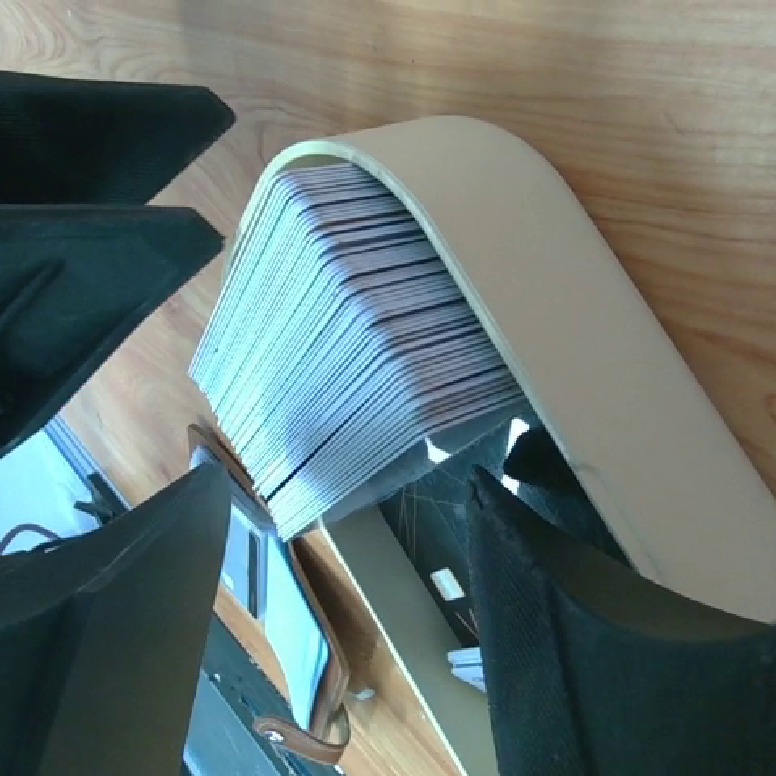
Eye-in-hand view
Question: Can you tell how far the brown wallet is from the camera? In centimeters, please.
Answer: 30.6

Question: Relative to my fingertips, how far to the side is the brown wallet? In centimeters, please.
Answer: 1.5 to the left

